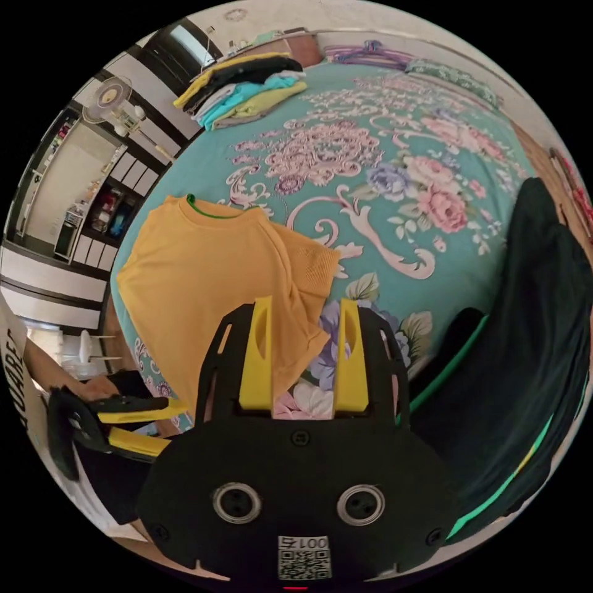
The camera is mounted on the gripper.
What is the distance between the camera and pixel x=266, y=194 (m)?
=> 0.248 m
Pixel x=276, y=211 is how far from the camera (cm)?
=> 23.5 cm
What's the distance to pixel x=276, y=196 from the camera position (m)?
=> 0.241 m
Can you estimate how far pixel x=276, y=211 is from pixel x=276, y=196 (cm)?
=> 3.1 cm
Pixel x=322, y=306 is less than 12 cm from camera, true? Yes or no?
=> no
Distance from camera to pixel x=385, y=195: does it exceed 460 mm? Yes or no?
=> no
